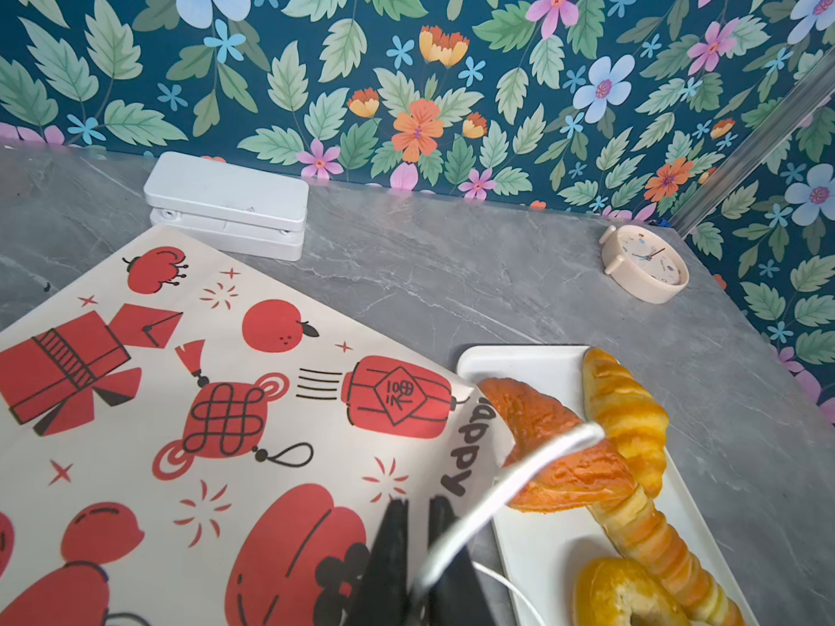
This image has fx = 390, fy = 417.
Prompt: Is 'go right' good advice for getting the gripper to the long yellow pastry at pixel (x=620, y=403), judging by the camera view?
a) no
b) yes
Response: b

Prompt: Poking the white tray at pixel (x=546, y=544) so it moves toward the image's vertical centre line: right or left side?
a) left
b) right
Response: b

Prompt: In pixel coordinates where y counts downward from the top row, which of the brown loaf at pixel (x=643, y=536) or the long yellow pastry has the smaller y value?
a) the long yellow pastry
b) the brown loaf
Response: a

